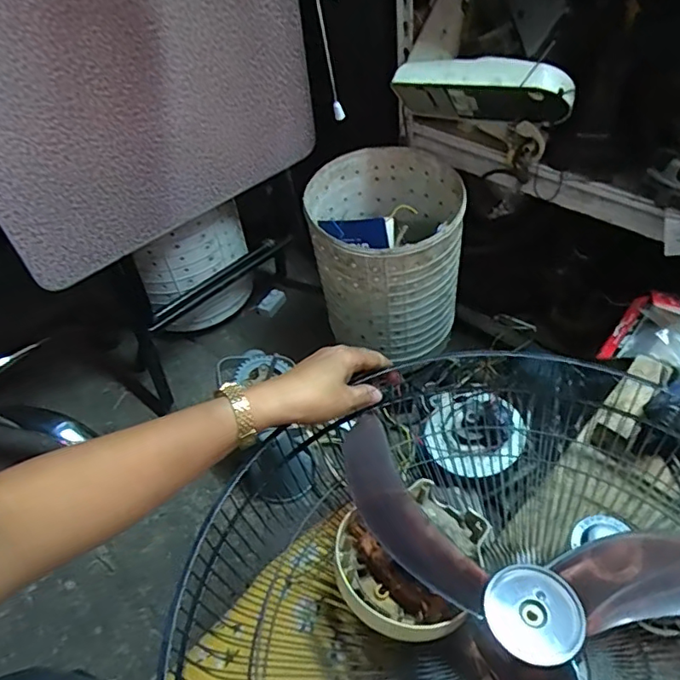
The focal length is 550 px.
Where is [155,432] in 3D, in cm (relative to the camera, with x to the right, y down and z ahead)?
(-14.7, 7.3, 43.5)

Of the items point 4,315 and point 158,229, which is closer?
point 158,229

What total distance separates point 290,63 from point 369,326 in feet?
1.584

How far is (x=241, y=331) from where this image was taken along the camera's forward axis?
1269 mm

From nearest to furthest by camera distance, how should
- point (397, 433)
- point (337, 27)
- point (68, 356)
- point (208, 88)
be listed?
1. point (337, 27)
2. point (208, 88)
3. point (397, 433)
4. point (68, 356)

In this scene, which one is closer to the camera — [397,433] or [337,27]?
[337,27]

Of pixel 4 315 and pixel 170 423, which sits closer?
pixel 170 423

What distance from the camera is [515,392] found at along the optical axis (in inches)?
38.07

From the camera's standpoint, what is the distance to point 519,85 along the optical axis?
2.378 feet

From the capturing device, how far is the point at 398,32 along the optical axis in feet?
2.798

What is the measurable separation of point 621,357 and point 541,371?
0.961 feet

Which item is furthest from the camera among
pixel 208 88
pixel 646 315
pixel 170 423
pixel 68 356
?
pixel 68 356

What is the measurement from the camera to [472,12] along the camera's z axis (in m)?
0.886

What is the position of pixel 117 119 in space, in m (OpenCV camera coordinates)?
(-0.323, -0.319, 0.790)

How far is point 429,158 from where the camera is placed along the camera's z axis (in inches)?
37.50

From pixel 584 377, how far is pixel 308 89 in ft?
2.346

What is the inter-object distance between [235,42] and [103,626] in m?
0.930

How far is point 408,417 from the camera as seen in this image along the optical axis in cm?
102.3

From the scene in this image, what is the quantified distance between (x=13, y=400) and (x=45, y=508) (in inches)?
28.14

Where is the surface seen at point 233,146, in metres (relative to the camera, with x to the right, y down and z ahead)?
(-0.189, -0.345, 0.970)

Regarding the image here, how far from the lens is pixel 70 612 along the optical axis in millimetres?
840

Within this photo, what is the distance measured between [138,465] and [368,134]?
73.7 cm

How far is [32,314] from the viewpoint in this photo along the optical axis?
1.055 metres
